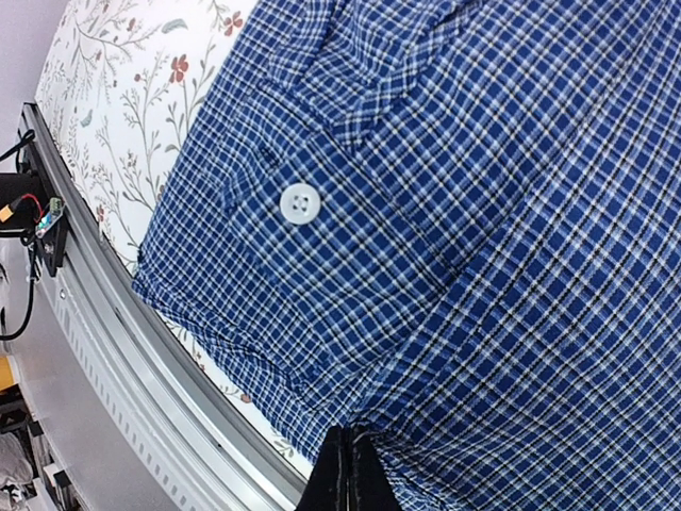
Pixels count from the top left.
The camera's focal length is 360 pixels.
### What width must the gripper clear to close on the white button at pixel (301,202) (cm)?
1.3 centimetres

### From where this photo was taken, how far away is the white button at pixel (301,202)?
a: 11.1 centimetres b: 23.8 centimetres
a

